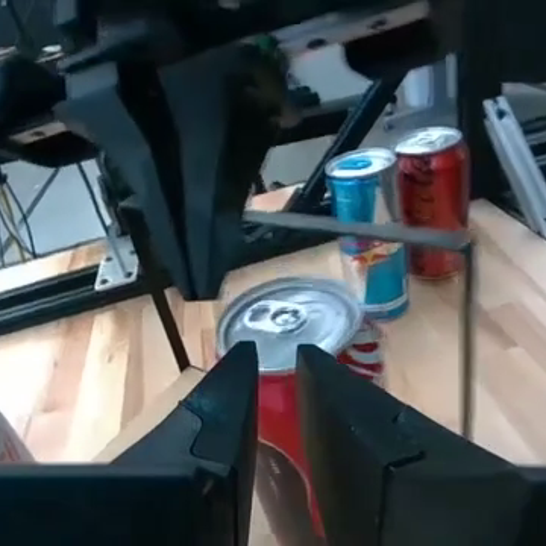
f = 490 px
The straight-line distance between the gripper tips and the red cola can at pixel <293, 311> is 7 centimetres.
